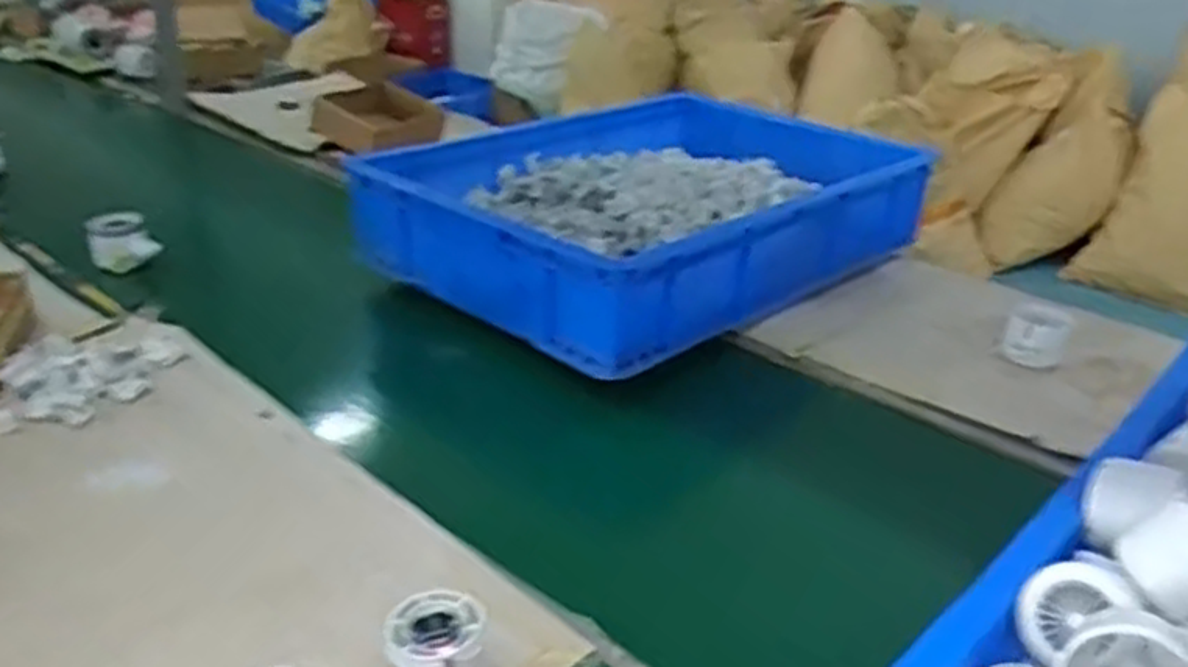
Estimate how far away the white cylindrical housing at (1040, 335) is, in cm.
101.0
